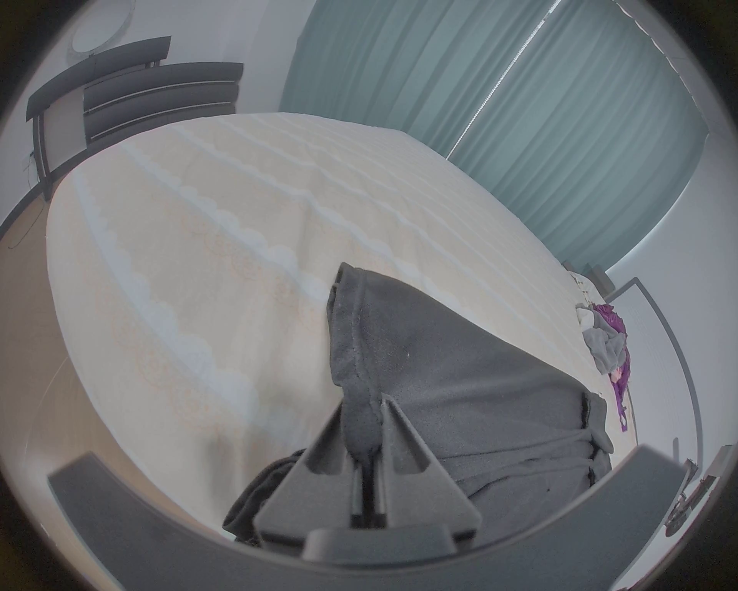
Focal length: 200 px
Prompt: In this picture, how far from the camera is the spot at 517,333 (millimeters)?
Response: Estimated at 212 millimeters.

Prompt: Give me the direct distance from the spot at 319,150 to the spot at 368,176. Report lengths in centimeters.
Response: Approximately 9.0 centimeters.

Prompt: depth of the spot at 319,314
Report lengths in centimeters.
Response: Around 12.0 centimeters.

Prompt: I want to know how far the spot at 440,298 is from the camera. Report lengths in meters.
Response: Approximately 0.177 meters.

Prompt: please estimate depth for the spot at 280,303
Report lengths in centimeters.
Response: Maybe 11.3 centimeters.

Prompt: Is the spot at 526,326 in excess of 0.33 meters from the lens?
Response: no

